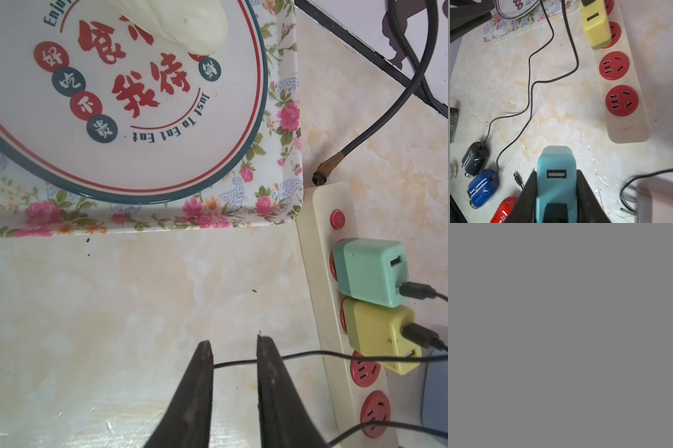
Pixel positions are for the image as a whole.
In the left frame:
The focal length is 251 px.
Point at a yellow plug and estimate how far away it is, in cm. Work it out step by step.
Pixel: (379, 333)
Edges: (381, 355), (382, 305)
Span in pixels = √((382 − 381)² + (355 − 305)²) = 50 px
Physical span ≈ 3.5 cm
Depth = focal length × physical span / span in pixels = 251 × 3.5 / 50 = 17.6 cm
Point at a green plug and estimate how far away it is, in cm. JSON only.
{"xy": [369, 269], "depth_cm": 18.2}
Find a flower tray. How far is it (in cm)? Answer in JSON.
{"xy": [282, 182], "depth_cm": 23.5}
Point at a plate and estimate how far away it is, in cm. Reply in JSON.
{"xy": [142, 162], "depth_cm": 17.6}
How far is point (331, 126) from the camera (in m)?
0.268
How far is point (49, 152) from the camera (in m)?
0.147
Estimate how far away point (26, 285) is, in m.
0.157
